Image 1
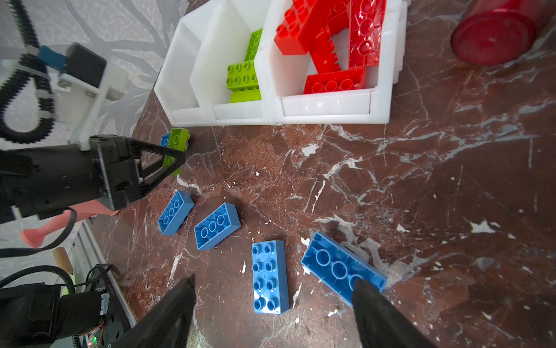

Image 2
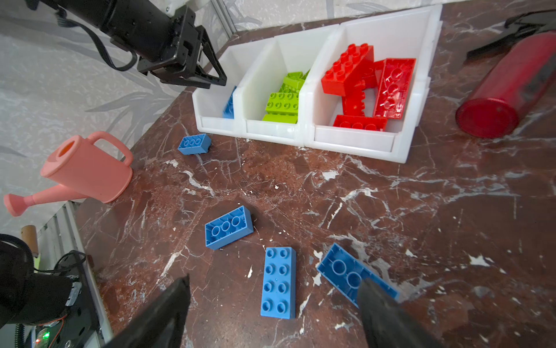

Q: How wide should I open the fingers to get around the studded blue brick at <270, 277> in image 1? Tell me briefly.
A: Looks like 3.6 centimeters.
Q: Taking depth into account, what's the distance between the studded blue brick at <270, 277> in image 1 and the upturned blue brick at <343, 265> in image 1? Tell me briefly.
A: Around 7.4 centimeters.
